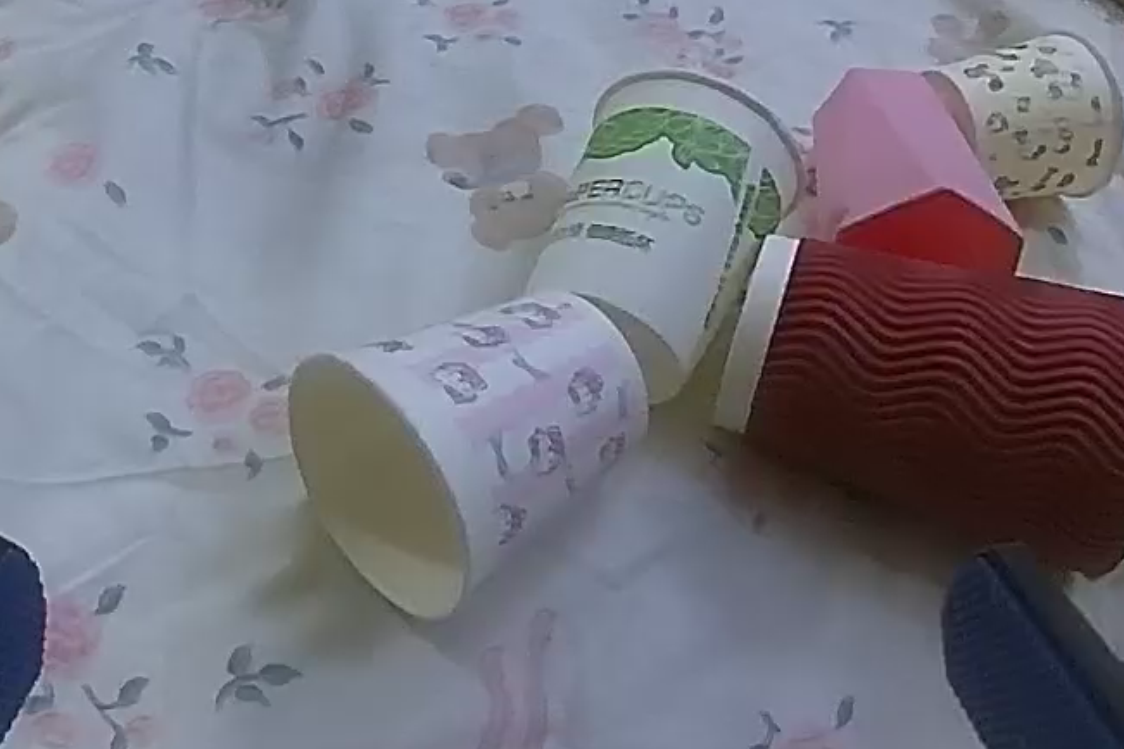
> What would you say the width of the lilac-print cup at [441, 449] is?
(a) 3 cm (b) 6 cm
(b) 6 cm
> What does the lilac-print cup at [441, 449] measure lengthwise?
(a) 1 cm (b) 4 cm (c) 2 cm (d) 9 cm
(d) 9 cm
